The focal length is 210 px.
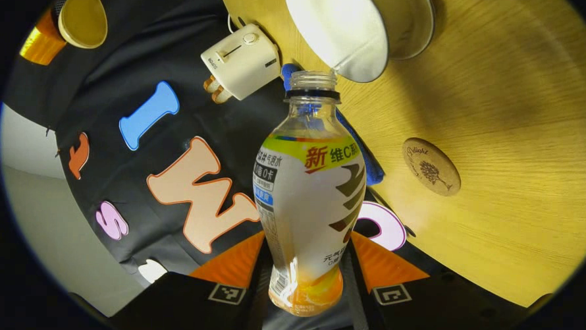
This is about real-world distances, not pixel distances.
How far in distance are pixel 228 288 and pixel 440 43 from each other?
0.19 m

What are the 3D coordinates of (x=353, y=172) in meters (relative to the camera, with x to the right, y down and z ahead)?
(0.027, 0.004, 0.090)

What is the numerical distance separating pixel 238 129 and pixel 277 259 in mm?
607

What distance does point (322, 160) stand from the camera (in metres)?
0.09

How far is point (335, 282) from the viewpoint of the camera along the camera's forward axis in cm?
11.8

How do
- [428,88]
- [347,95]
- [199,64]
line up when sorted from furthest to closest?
[199,64], [347,95], [428,88]

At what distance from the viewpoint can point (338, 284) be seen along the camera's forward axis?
0.12 metres

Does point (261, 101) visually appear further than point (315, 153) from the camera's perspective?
Yes

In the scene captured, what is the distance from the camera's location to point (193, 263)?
66.2cm

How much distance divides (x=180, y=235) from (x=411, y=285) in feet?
2.62

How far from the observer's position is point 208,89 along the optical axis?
0.47 m

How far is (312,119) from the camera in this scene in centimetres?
9.8

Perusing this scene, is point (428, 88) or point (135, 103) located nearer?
point (428, 88)

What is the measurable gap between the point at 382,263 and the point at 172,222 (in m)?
0.79

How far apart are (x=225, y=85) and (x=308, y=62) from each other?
19.9 centimetres

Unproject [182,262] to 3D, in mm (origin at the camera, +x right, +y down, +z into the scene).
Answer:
(-438, 443, 666)

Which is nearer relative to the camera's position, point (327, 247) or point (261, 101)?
point (327, 247)

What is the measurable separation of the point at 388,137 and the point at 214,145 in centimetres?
55.8

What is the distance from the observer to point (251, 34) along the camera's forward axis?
0.37 m

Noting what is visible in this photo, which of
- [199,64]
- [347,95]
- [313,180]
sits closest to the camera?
[313,180]

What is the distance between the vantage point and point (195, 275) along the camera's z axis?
0.267 ft

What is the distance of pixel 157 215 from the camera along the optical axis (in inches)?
26.57

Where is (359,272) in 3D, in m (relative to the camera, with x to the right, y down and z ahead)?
(0.031, 0.061, 0.088)
